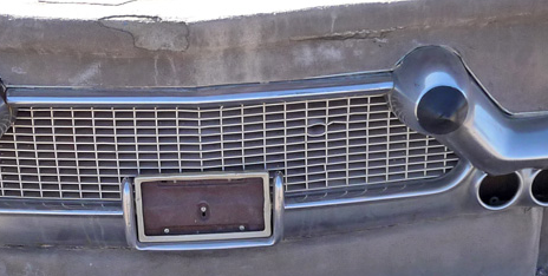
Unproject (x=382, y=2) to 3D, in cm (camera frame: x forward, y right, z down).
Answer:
(294, 35, -44)

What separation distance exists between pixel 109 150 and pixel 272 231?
63 cm

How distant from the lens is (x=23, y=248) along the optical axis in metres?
3.16

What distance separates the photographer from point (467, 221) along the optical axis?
338 centimetres

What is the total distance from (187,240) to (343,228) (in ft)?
1.87

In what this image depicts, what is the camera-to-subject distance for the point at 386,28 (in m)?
2.96

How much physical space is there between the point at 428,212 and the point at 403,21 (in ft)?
2.38

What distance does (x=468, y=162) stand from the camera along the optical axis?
316 cm

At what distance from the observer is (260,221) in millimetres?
3042

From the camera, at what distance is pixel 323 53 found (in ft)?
9.70

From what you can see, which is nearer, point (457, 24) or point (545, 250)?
point (457, 24)

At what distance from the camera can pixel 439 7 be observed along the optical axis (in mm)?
2979

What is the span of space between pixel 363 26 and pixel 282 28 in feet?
0.90

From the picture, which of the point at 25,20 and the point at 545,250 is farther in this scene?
the point at 545,250

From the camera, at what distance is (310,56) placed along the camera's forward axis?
2950mm

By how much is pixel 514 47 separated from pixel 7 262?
1981 millimetres

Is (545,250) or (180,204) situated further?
(545,250)

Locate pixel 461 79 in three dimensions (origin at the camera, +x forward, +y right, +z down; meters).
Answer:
(3.01, 0.63, -0.20)

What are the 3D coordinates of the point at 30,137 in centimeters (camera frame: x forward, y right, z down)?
(296, -84, 0)

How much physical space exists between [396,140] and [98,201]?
107 cm

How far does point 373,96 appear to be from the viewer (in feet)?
9.87
